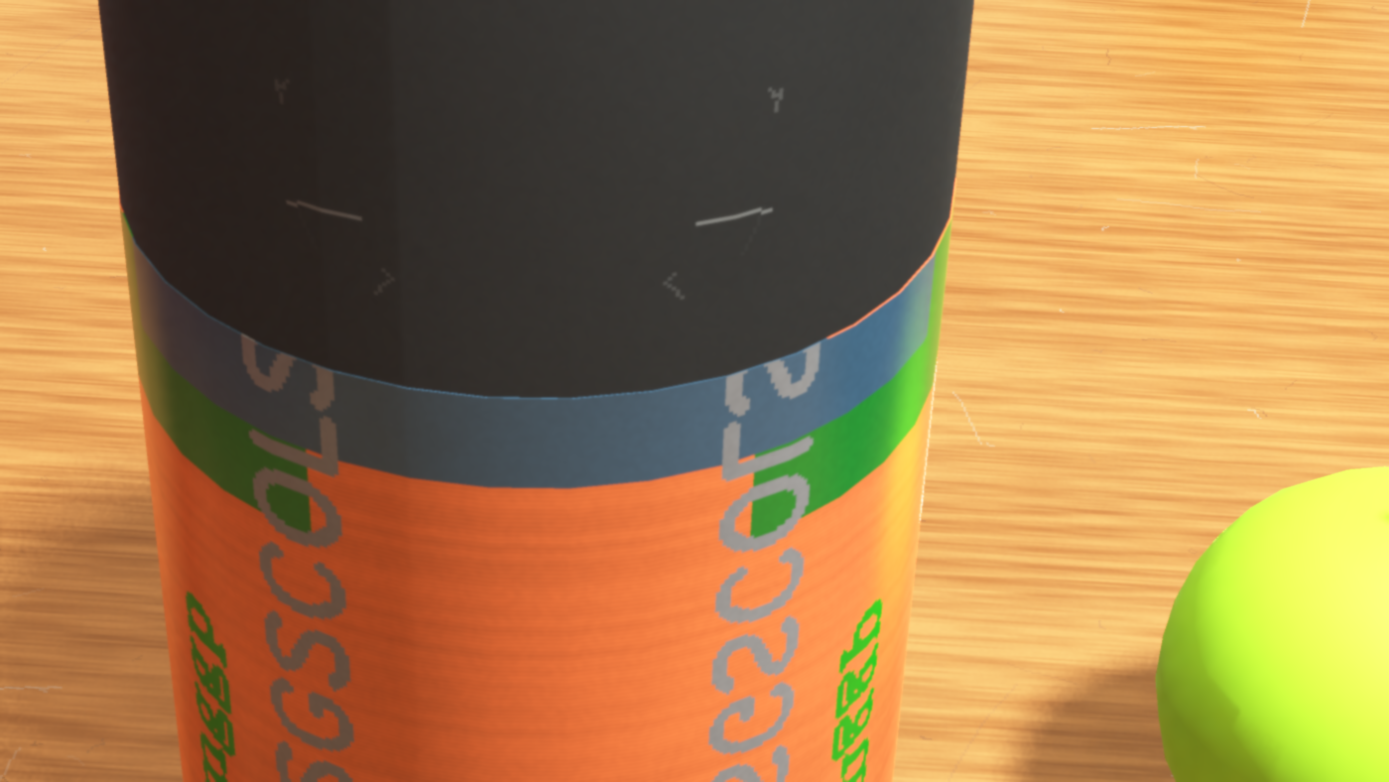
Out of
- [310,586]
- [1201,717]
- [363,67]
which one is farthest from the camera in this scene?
[1201,717]

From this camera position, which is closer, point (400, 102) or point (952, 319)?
point (400, 102)

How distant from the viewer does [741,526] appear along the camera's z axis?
22.6 cm

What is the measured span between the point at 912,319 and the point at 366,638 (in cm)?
5.5

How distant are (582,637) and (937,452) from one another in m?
0.24

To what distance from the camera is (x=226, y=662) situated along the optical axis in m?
0.24

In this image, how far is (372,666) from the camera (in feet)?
0.76

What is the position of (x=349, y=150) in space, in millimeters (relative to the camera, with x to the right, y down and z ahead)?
(-26, -18, 201)

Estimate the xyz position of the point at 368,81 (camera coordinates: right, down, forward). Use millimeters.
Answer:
(-24, -23, 197)

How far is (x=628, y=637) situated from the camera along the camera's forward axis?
0.749 feet

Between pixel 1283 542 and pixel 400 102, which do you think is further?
pixel 1283 542

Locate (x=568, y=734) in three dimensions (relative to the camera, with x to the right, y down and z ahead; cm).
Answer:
(-1.1, 3.0, 23.4)

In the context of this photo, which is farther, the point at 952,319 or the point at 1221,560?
the point at 952,319

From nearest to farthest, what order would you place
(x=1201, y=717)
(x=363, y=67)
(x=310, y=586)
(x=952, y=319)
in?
(x=363, y=67) < (x=310, y=586) < (x=1201, y=717) < (x=952, y=319)

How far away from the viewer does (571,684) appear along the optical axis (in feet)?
0.76

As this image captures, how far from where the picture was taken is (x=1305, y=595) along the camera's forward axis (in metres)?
0.34

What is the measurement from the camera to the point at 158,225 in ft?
0.72

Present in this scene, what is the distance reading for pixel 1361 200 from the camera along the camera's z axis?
1.738 feet

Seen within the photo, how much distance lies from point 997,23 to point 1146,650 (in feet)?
0.68

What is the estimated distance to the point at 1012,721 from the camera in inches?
15.86

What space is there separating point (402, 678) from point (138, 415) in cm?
23.9

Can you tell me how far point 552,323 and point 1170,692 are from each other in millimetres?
177

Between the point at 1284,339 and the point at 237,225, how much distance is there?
0.31 m
